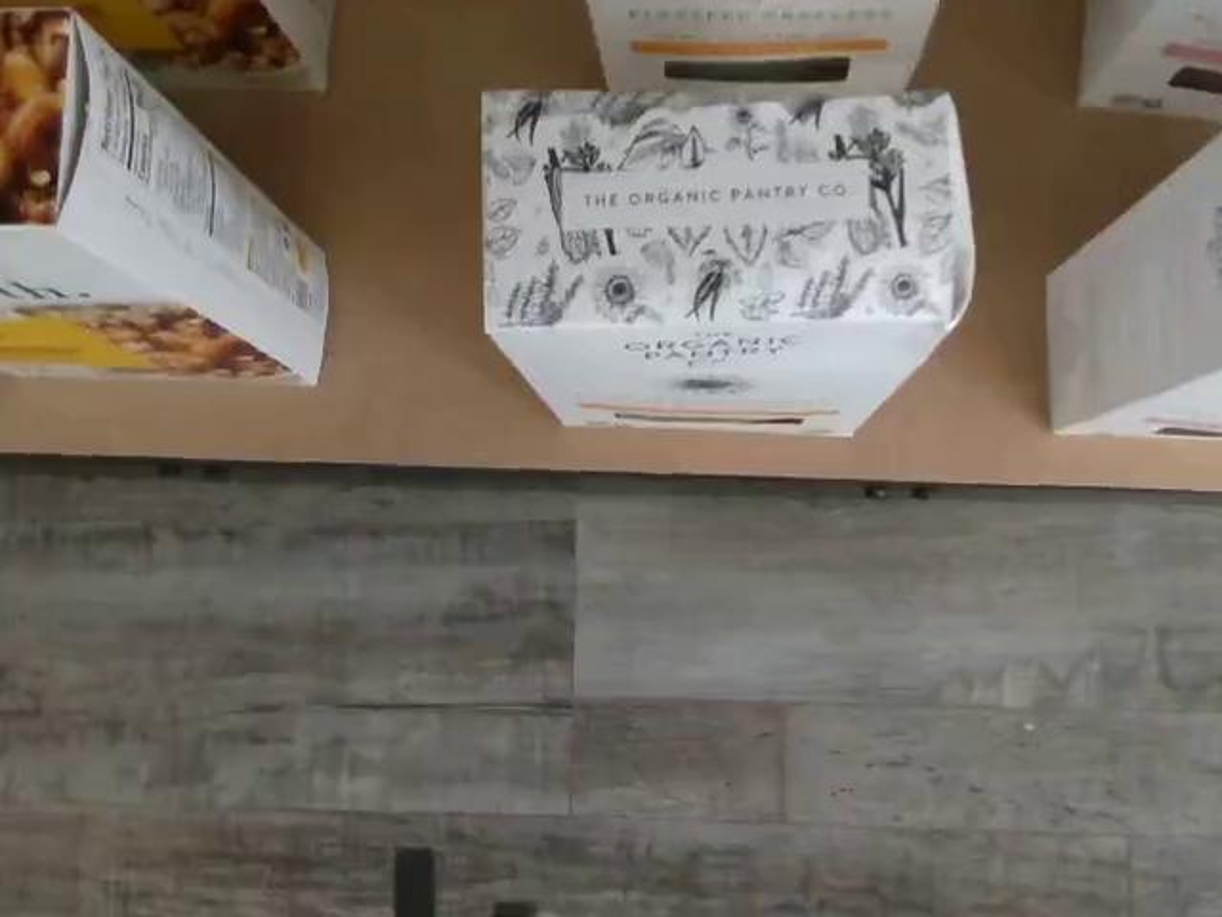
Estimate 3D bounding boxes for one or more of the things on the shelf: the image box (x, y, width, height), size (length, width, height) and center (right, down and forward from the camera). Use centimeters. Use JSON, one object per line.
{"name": "white patterned box", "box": [483, 92, 491, 344], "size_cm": [12.1, 6.3, 19.2], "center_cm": [3.4, -4.8, 37.8]}

